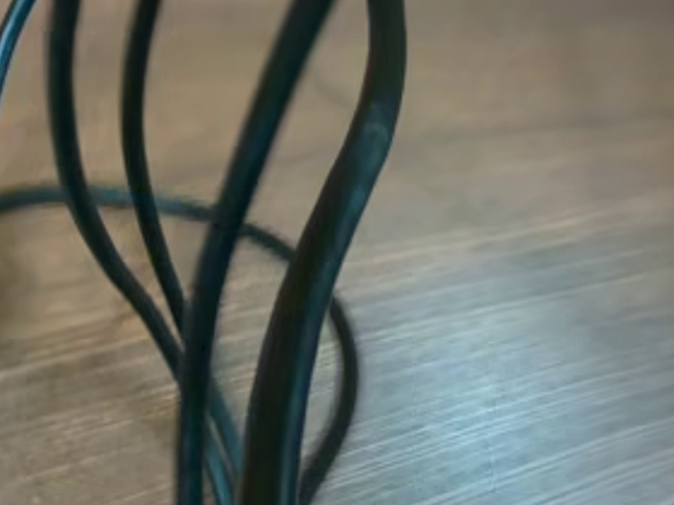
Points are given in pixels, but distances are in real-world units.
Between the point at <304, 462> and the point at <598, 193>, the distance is eight inches.
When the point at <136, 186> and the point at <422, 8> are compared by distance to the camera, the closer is the point at <136, 186>.
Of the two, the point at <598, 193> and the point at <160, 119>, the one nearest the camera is the point at <160, 119>.
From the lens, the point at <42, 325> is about nine inches away.
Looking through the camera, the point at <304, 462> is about ten inches away.
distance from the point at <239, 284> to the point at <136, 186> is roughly two inches
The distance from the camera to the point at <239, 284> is eleven inches.
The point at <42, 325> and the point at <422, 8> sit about eight inches from each other.
